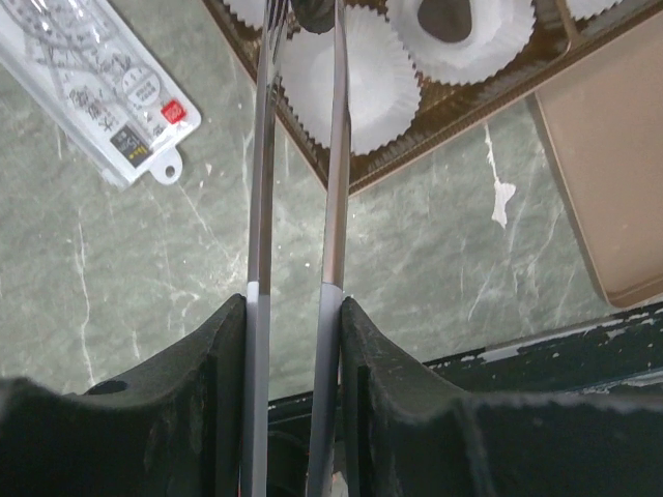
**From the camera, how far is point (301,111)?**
27.6 centimeters.

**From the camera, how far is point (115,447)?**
5.0 centimeters.

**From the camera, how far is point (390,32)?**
26.4 centimeters.

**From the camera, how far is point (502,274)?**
35.4 centimeters.

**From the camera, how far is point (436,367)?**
38.6 centimeters.

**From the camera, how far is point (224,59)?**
28.8 centimeters.

